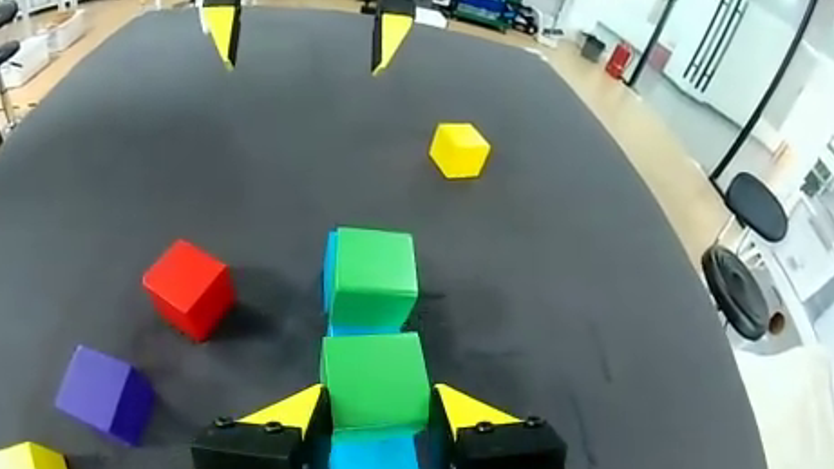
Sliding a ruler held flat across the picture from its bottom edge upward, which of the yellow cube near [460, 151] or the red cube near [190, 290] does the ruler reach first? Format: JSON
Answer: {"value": "the red cube"}
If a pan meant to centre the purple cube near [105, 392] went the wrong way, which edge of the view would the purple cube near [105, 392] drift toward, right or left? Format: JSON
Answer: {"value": "left"}
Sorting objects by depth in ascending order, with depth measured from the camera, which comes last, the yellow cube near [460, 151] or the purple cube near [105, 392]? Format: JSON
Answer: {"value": "the yellow cube"}
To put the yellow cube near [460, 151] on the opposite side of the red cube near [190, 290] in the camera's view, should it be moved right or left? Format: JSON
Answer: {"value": "left"}
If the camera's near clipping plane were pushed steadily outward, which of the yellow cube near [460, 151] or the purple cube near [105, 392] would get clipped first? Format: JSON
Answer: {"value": "the purple cube"}
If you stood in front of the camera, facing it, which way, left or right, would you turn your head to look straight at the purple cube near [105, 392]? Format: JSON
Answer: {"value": "right"}
